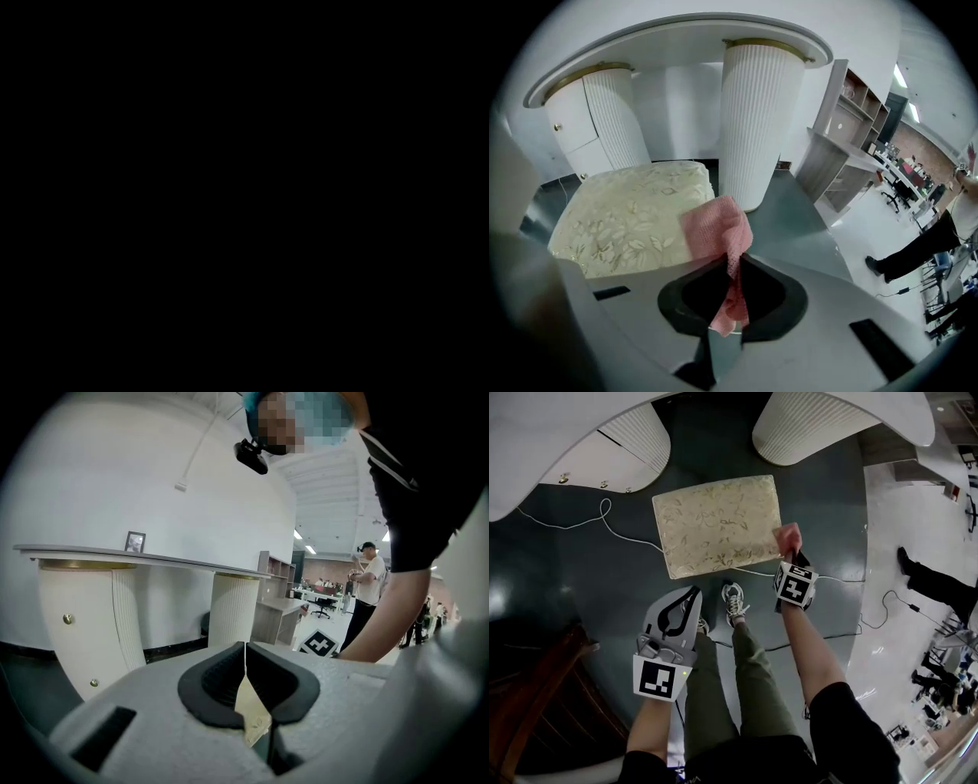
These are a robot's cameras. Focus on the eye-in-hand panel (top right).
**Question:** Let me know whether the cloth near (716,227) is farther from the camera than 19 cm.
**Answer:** no

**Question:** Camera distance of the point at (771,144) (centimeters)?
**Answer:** 39.8 cm

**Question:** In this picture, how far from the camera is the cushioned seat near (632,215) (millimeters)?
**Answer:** 129 mm

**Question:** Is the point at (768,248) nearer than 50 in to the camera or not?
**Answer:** yes

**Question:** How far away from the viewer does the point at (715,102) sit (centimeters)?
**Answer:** 62.3 cm

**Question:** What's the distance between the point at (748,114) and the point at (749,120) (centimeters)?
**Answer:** 2.2 cm

